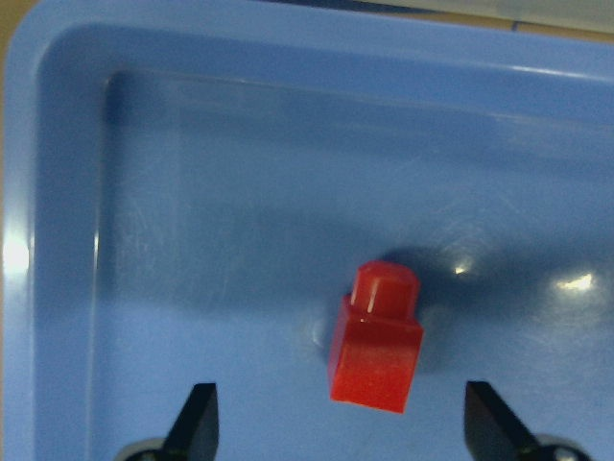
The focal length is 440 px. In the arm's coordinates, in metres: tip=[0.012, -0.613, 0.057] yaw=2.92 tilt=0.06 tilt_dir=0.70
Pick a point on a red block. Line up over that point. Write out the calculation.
Red block: pixel (375, 336)
Where the gripper would land: (341, 364)
Gap right in the image ~ 0.014 m
Gap up in the image ~ 0.012 m
Image right, in the arm's axes = (cos(yaw), sin(yaw)) = (cos(2.92), sin(2.92)) = (-0.976, 0.220)
Image up, in the arm's axes = (-sin(yaw), cos(yaw)) = (-0.220, -0.976)
Move = gap right * image right + gap up * image up = 0.014 * (-0.976, 0.220) + 0.012 * (-0.220, -0.976) = (-0.016, -0.009) m
New position = tip + move = (0.012, -0.613) + (-0.016, -0.009) = (-0.004, -0.622) m
Length of the move = sqrt((-0.016)**2 + (-0.009)**2) = 0.018 m
Lined up before the move (within 0.02 m)? 0.018 < 0.02, so yes
